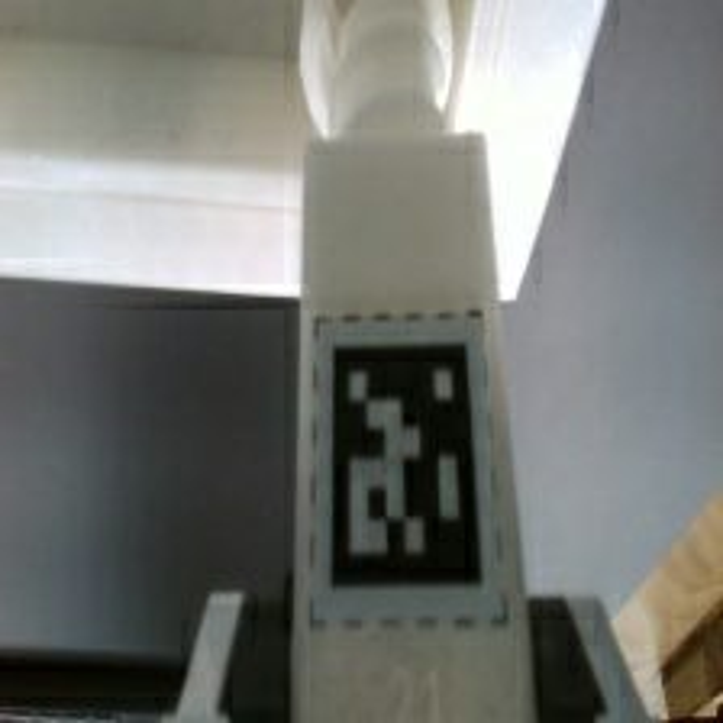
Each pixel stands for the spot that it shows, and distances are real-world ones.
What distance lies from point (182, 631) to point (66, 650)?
0.332 ft

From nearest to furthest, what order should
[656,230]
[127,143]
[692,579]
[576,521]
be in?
[127,143]
[656,230]
[576,521]
[692,579]

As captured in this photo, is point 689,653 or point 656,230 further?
point 689,653

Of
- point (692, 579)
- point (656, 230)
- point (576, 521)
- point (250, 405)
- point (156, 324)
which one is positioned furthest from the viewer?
point (692, 579)

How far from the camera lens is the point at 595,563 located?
32.6cm

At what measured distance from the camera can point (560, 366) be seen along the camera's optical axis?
8.76 inches

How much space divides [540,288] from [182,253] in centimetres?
13.1

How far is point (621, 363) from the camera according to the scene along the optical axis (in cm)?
22.2

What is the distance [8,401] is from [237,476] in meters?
0.104

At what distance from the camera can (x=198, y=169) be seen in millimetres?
130

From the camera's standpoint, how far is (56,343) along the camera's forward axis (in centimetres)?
21.2

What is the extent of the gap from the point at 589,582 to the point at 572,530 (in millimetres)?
54

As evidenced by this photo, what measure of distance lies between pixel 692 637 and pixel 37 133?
2912mm

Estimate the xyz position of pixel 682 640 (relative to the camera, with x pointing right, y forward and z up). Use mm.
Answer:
(1515, 2450, -769)

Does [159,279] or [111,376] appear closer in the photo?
[159,279]

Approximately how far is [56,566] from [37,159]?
246mm

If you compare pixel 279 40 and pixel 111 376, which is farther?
pixel 111 376

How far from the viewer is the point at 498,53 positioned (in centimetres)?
11.2

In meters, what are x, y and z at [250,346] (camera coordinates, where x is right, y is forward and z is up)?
(-0.049, 0.213, 0.002)

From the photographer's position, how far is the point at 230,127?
5.25 inches

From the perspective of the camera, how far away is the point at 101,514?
0.287 metres

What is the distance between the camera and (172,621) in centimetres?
37.4

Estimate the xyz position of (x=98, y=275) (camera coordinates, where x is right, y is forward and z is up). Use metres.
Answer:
(-0.076, 0.145, 0.013)
